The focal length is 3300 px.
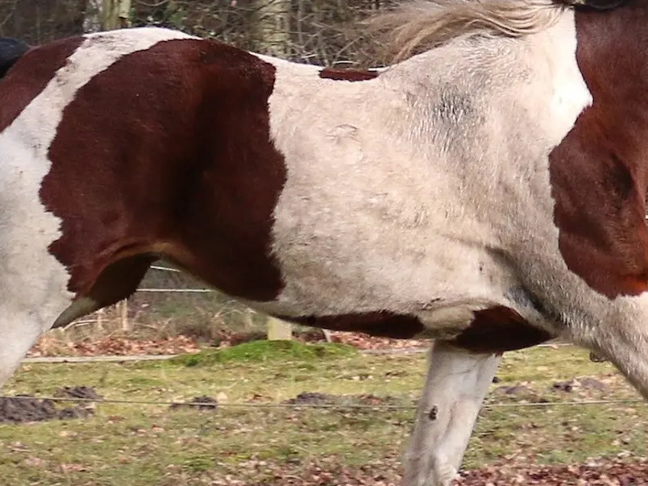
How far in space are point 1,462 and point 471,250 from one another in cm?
716

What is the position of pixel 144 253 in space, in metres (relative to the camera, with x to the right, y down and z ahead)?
(-0.59, 0.03, 10.92)

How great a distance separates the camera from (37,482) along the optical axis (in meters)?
17.0

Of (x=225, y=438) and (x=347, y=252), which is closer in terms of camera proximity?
(x=347, y=252)

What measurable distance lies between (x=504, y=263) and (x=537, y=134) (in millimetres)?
445

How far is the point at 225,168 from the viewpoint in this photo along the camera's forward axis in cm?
1062

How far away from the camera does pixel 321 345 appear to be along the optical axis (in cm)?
2566

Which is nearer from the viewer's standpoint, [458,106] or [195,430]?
[458,106]

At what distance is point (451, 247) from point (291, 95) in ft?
2.37

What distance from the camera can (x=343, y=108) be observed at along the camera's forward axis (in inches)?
425

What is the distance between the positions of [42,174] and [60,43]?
2.63 feet

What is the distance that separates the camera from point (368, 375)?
78.2ft

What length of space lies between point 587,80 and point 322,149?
1.09 m

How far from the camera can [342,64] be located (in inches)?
1164

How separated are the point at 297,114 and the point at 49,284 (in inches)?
39.4

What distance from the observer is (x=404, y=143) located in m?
10.7

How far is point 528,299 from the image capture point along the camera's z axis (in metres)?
10.9

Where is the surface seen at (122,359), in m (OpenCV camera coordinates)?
(-1.53, 0.89, 25.01)

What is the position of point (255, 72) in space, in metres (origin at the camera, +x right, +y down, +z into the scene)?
(-0.23, -0.56, 10.85)

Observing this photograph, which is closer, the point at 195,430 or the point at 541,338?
the point at 541,338

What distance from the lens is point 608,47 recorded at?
11.3 metres
